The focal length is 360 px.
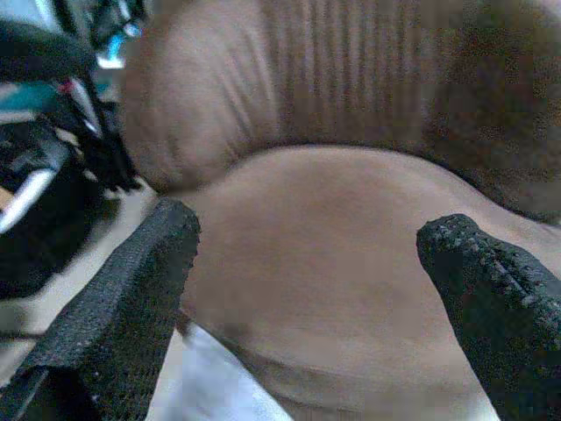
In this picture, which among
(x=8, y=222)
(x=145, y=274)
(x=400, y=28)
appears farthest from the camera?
(x=8, y=222)

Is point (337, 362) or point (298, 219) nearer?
point (337, 362)

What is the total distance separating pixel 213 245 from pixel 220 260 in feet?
0.120

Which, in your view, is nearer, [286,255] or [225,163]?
[286,255]

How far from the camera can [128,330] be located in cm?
6.3

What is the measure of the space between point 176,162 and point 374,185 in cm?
38.4

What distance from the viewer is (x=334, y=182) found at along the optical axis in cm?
69.8

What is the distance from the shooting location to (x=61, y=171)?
3.596 feet

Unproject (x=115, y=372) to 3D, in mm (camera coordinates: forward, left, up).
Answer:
(59, 28, -27)

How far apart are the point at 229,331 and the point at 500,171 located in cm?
57.3

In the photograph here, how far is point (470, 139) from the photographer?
2.317ft

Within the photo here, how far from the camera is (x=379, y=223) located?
0.600 meters

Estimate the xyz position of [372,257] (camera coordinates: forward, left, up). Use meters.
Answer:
(0.545, -0.142, -0.073)

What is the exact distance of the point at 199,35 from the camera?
2.141ft

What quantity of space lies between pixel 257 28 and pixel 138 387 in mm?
769

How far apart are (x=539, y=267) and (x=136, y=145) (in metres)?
0.658

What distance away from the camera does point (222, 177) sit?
2.473 ft

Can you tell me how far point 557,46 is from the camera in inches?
23.18

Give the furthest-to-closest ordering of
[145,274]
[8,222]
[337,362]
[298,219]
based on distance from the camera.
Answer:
[8,222]
[298,219]
[337,362]
[145,274]

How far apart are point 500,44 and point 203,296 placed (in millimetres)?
685

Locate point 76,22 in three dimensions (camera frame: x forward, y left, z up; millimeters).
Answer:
(1027, 596, 552)

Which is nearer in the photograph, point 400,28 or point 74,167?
point 400,28

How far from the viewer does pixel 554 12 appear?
62.1cm
